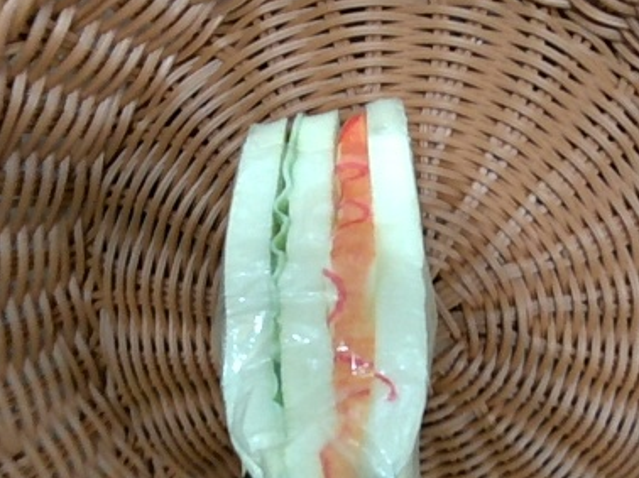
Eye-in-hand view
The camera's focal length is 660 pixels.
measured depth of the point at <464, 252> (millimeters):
216
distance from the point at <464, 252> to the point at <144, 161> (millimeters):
111
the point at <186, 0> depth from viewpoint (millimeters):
202
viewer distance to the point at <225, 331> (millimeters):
150
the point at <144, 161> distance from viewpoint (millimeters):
226
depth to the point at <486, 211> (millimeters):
214
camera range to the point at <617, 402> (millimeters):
216
